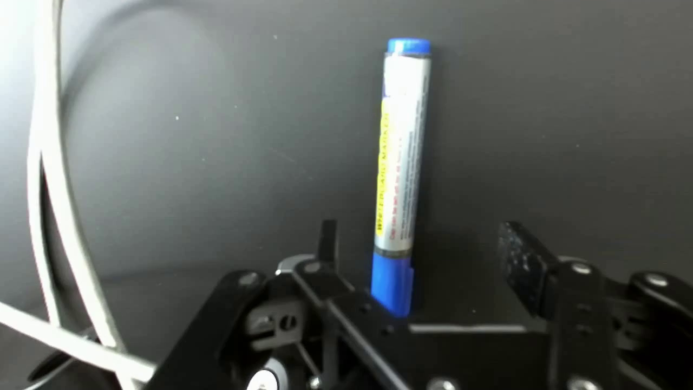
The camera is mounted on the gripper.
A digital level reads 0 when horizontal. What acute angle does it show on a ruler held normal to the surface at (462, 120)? 90°
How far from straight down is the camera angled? 19°
